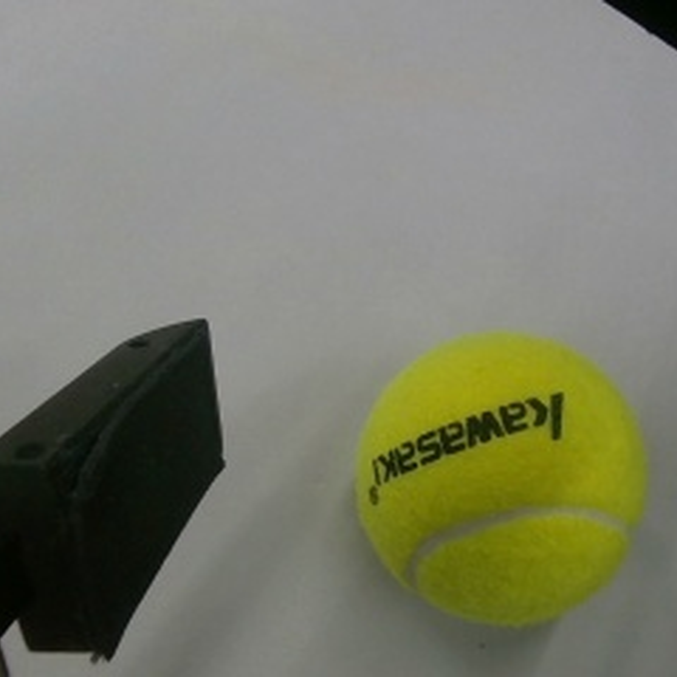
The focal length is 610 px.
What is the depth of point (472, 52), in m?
0.250
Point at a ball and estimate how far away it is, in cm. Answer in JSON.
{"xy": [500, 472], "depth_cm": 11.4}
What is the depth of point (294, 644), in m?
0.149
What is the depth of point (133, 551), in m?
0.073
